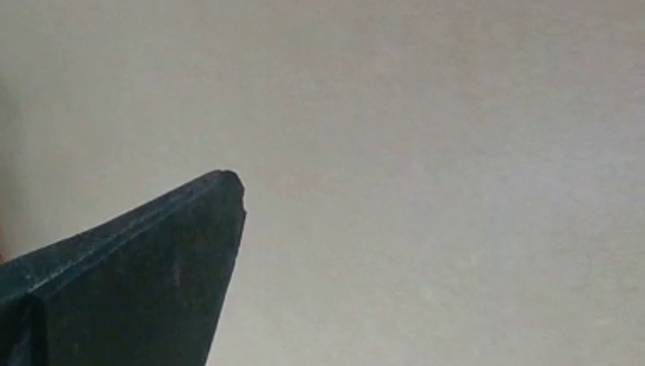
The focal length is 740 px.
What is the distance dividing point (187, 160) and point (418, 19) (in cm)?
15.0

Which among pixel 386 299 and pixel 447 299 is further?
pixel 386 299

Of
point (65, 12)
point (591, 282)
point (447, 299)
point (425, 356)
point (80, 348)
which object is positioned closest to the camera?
point (80, 348)

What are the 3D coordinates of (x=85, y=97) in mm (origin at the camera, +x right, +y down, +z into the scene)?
(-109, -41, 373)

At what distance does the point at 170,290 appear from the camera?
125mm

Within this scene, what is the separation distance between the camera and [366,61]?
0.250 meters

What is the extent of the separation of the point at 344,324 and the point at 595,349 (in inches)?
4.48

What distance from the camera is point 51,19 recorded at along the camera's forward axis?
36.2 centimetres

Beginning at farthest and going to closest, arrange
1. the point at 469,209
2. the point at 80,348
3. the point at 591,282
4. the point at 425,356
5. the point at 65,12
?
1. the point at 65,12
2. the point at 425,356
3. the point at 469,209
4. the point at 591,282
5. the point at 80,348

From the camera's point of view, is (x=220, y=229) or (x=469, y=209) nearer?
(x=220, y=229)

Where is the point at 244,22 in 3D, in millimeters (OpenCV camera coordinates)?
(-28, -60, 281)

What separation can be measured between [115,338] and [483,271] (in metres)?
0.170

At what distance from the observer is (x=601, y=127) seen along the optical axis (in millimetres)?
202

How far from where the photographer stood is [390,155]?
10.32 inches

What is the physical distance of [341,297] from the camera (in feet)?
1.031

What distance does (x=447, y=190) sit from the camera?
25.2 cm

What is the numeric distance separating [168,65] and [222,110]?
0.032 m

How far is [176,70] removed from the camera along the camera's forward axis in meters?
0.320

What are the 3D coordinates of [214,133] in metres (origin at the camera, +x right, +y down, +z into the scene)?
(-0.043, -0.021, 0.321)

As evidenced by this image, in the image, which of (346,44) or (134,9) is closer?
(346,44)

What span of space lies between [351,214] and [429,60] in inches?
3.09

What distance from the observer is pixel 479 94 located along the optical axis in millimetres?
225

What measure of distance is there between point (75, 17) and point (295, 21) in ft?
0.432
